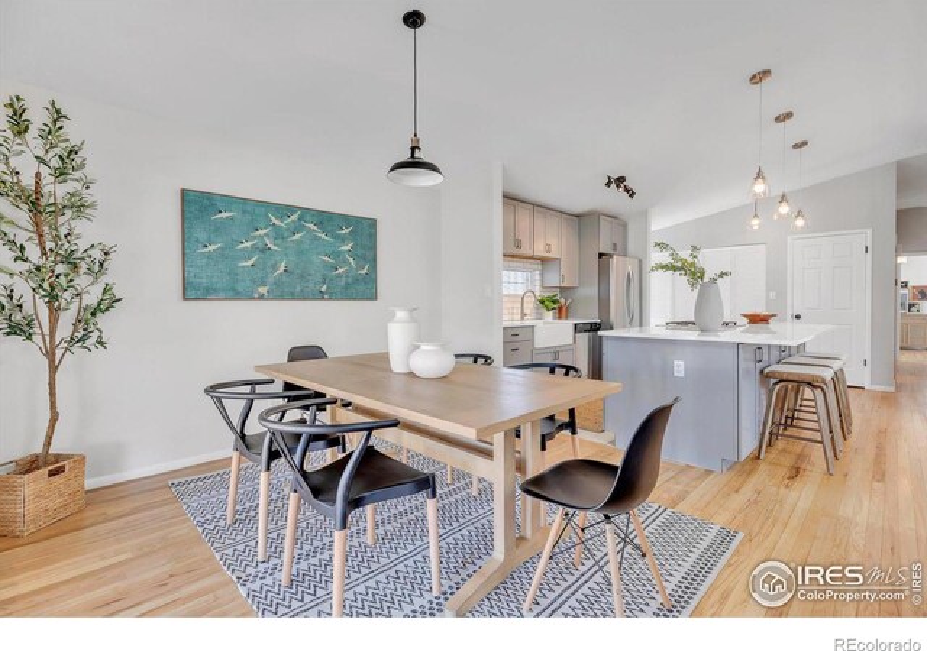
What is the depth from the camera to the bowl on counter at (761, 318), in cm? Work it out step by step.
Opposite edges: (741, 316), (776, 316)
Physical span across the view ≈ 29.9 cm
Span in the image = 776 - 741 = 35 px
Focal length ≈ 450 px
Distance = focal length · physical span / span in the image = 450 · 29.9 / 35 = 384.4 cm
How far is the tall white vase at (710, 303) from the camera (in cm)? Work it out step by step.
Opposite edges: (709, 281), (709, 332)
Physical span across the view ≈ 36.8 cm
Span in the image = 332 - 281 = 51 px
Distance = focal length · physical span / span in the image = 450 · 36.8 / 51 = 324.7 cm
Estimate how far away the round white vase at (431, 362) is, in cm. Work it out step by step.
Opposite edges: (408, 360), (455, 360)
Physical span across the view ≈ 21.8 cm
Span in the image = 455 - 408 = 47 px
Distance = focal length · physical span / span in the image = 450 · 21.8 / 47 = 208.7 cm
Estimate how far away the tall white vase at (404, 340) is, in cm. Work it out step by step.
Opposite edges: (402, 307), (402, 373)
Physical span across the view ≈ 33.0 cm
Span in the image = 373 - 307 = 66 px
Distance = focal length · physical span / span in the image = 450 · 33.0 / 66 = 225.0 cm
